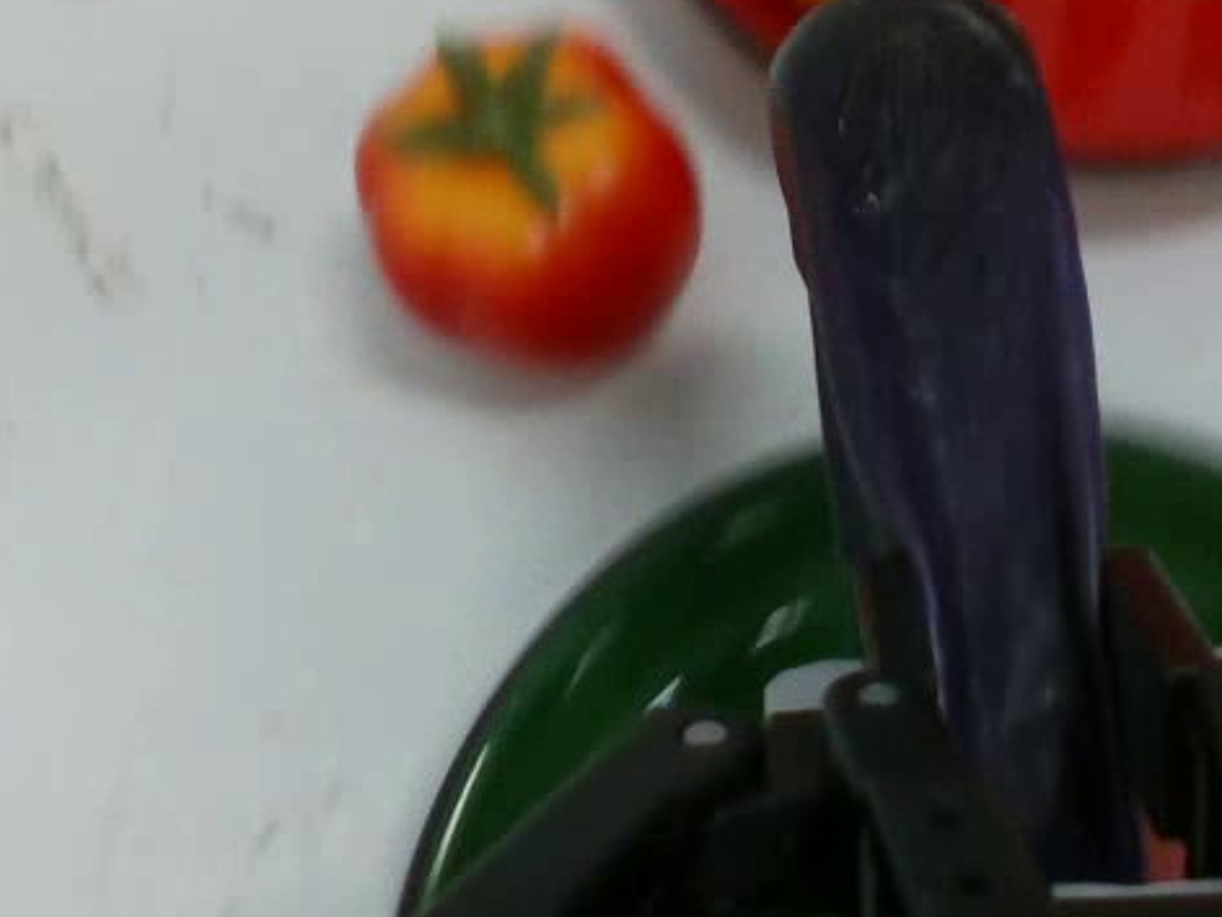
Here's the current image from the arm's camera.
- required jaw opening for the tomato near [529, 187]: 65 mm
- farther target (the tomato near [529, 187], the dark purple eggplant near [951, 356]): the tomato
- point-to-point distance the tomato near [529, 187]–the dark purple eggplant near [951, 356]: 134 mm
